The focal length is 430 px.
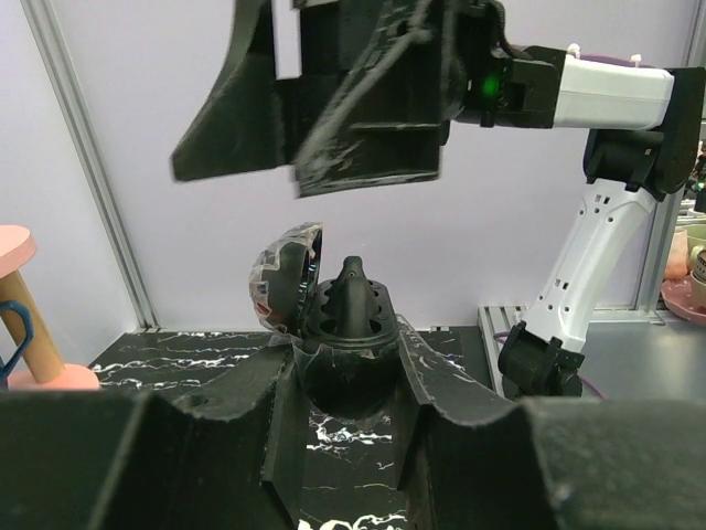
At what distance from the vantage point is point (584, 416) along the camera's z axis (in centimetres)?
3.3

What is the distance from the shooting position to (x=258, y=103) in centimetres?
23.4

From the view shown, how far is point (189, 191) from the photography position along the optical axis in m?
0.836

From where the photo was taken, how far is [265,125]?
0.241 m

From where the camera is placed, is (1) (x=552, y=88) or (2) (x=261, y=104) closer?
(2) (x=261, y=104)

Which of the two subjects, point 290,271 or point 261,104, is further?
point 261,104

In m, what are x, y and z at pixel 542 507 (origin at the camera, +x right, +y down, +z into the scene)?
(0.013, 0.017, 0.030)

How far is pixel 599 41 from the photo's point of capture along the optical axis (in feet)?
2.104

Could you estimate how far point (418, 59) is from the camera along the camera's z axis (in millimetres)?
191

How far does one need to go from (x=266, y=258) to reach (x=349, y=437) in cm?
55.1

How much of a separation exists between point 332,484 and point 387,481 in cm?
49.1

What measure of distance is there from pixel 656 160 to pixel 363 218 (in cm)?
47.9

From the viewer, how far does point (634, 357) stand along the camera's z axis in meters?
0.680

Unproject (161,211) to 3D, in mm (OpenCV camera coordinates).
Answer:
(-389, -116, 862)

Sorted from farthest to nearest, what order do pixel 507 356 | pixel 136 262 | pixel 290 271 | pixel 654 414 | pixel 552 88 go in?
pixel 136 262 → pixel 507 356 → pixel 552 88 → pixel 290 271 → pixel 654 414

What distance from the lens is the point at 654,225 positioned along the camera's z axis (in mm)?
731

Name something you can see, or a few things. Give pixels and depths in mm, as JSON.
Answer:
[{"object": "charging case", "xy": [351, 337], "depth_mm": 99}]

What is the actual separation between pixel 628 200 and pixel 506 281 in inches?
15.66
